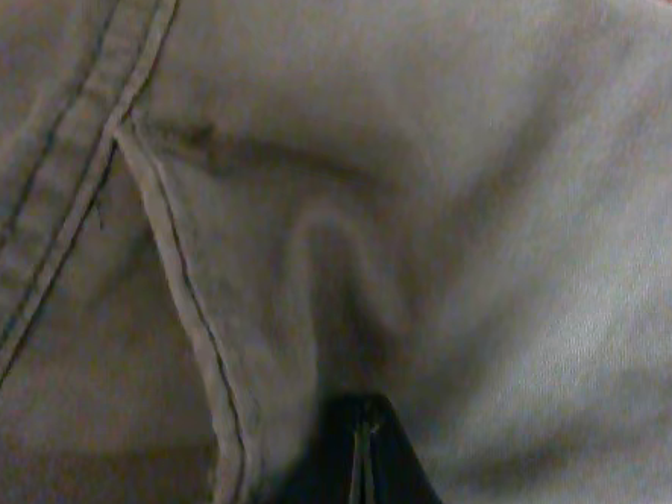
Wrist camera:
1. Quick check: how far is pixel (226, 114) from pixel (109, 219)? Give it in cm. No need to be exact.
Approx. 4 cm
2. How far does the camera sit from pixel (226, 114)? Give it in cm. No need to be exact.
Approx. 12 cm
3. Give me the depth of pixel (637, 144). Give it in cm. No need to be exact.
Approx. 12 cm
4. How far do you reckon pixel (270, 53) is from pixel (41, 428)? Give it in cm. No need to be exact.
Approx. 10 cm
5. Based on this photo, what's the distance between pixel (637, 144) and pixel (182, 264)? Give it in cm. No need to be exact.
Approx. 11 cm
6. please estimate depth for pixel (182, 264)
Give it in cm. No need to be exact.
Approx. 11 cm
